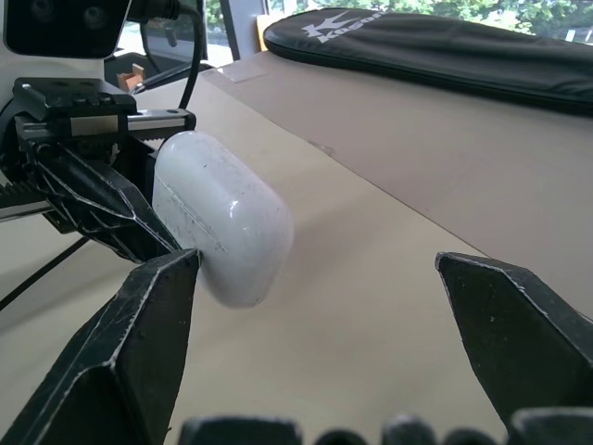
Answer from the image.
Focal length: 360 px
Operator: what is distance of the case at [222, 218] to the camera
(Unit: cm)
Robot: 9.2 centimeters, roughly.
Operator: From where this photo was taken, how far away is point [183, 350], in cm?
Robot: Roughly 8.8 centimeters from the viewpoint.
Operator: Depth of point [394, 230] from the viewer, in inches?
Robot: The depth is 10.7 inches.
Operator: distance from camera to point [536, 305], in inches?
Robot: That's 2.6 inches.
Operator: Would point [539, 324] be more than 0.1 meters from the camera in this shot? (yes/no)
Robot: no
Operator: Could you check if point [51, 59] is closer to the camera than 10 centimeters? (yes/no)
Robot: no
